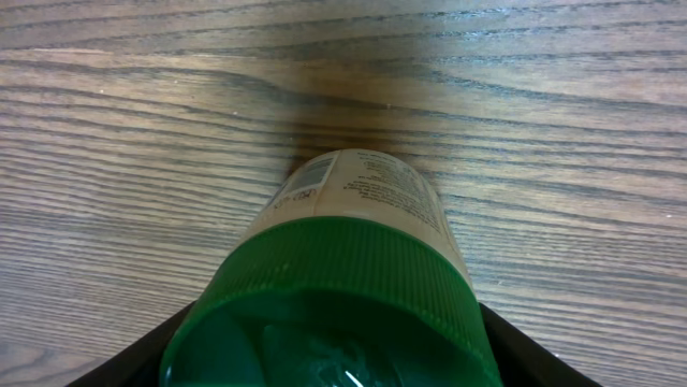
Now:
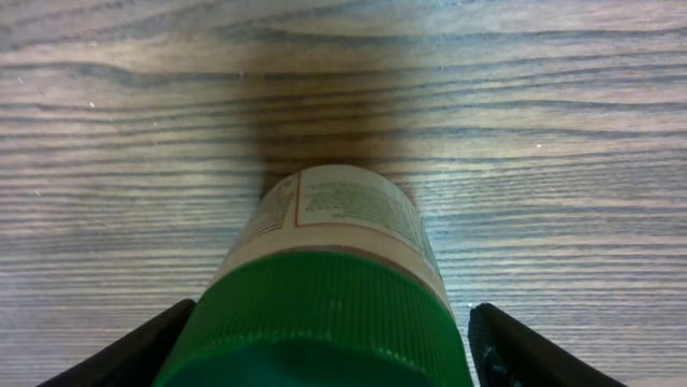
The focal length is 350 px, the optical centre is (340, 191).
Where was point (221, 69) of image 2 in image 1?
[370, 99]
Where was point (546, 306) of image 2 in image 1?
[639, 373]
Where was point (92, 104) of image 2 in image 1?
[236, 113]
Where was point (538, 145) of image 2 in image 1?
[670, 216]
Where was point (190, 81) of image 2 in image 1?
[337, 105]
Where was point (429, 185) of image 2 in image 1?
[547, 237]
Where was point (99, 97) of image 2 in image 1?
[244, 107]
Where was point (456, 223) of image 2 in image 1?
[565, 277]
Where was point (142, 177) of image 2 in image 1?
[265, 187]
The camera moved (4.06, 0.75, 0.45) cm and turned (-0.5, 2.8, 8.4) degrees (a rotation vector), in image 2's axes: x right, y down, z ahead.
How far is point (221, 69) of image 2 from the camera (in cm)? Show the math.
In image 1: (370, 99)
Lens distortion: small
Without the rotation = (370, 99) rotated by (0.5, -2.8, -8.4) degrees = (339, 94)
Disparity in x = 339 - 221 = 118 px
Pixels from centre = 339 - 340 = -1 px
Depth = (focal length * move right - pixels from centre * move ahead) / disparity = (350 * 4.06 - (-1) * 0.45) / 118 = (1421 - (-0.45)) / 118 = 1421.45 / 118 = 12.0 cm
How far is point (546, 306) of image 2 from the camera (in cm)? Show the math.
In image 1: (639, 373)
Lens distortion: small
Without the rotation = (639, 373) rotated by (0.5, -2.8, -8.4) degrees = (631, 320)
Disparity in x = 631 - 546 = 85 px
Pixels from centre = 631 - 340 = 291 px
Depth = (focal length * move right - pixels from centre * move ahead) / disparity = (350 * 4.06 - 291 * 0.45) / 85 = (1421 - 130.95) / 85 = 1290.05 / 85 = 15.2 cm
